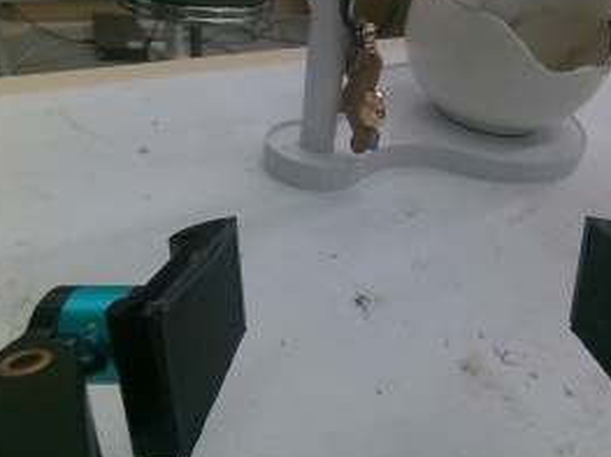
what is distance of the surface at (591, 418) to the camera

The estimated depth of the surface at (591, 418) from the camera is 17.2 centimeters.

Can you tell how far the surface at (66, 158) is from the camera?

The z-distance from the camera to the surface at (66, 158) is 27.9 centimeters.

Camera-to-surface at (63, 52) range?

The camera's distance to the surface at (63, 52) comes out to 209.2 centimeters.

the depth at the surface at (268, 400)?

In this image, the depth of the surface at (268, 400) is roughly 17.0 centimeters.

